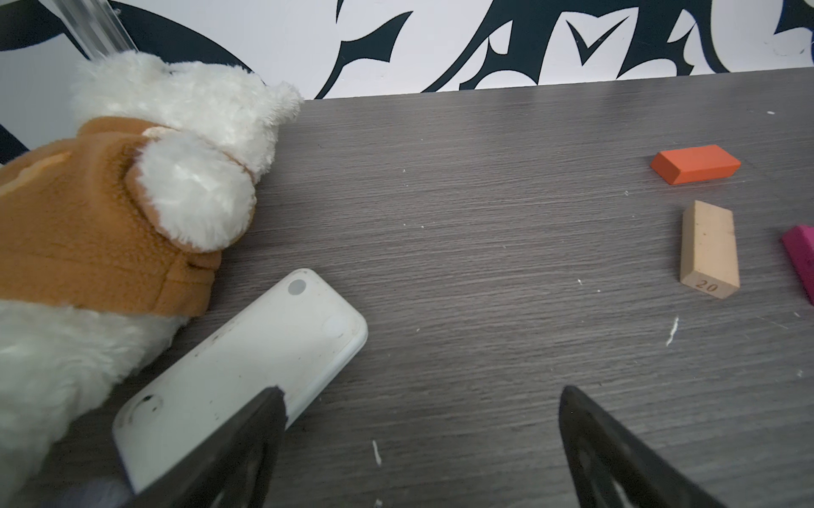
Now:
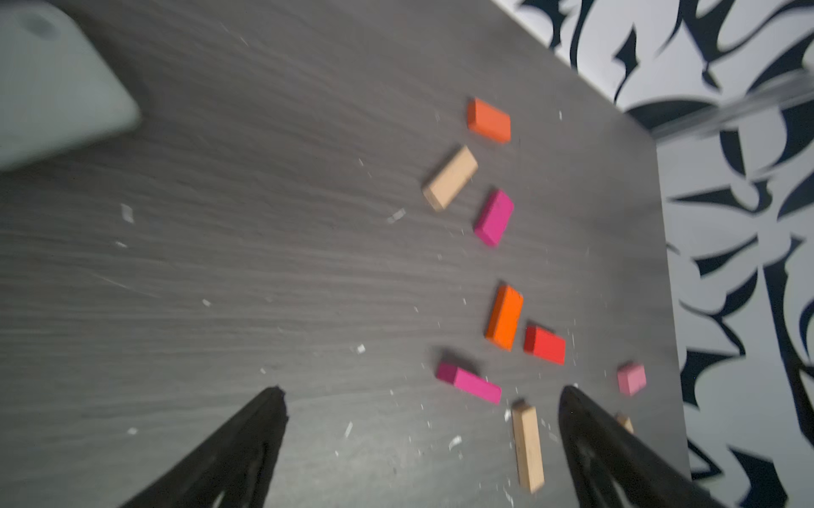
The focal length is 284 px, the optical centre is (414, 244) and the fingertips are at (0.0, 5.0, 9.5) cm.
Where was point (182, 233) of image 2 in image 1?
[434, 458]
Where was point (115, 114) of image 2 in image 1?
[352, 336]
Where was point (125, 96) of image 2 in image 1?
[357, 317]
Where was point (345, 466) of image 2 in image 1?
out of view
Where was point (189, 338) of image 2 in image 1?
out of view
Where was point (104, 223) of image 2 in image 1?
[358, 475]
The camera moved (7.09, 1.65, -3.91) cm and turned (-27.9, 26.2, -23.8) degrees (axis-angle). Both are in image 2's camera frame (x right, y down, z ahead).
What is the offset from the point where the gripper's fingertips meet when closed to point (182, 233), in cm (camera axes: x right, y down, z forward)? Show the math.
Match in image 1: (434, 458)
Lens distortion: small
Corrected for the turn = (434, 458) rotated by (27.9, -26.2, 23.8) degrees = (252, 269)
Parallax in x = 252 - 182 = 70 px
Pixels from centre = 252 - 414 = -162 px
Depth = (focal length * move right - pixels from centre * move ahead) / parallax = (284 * 7.09 - (-162) * (-3.91)) / 70 = (2013.56 - 633.42) / 70 = 1380.14 / 70 = 19.7 cm
Right of the camera = (x - centre x) * depth / focal length = (182 - 414) * 19.7 / 284 = -16.1 cm
Down from the camera = (y - centre y) * depth / focal length = (233 - 244) * 19.7 / 284 = -0.8 cm
From the fingertips = (right, down, depth) - fingertips = (-16.1, -0.8, 19.7) - (0.0, 5.0, 9.5) = (-16.1, -5.8, 10.2) cm
Is that point where the fingertips would close? no
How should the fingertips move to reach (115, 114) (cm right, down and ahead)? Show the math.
Match in image 1: (352, 336)
Lens distortion: small
Corrected for the turn = (352, 336) rotated by (27.9, -26.2, 23.8) degrees = (180, 127)
Parallax in x = 180 - 115 = 65 px
Pixels from centre = 180 - 414 = -234 px
Depth = (focal length * move right - pixels from centre * move ahead) / parallax = (284 * 7.09 - (-234) * (-3.91)) / 65 = (2013.56 - 914.94) / 65 = 1098.62 / 65 = 16.9 cm
Right of the camera ≈ -17.9 cm
Down from the camera ≈ -7.3 cm
From the fingertips = (right, down, depth) - fingertips = (-17.9, -7.3, 16.9) - (0.0, 5.0, 9.5) = (-17.9, -12.3, 7.4) cm
Is that point where the fingertips would close? no
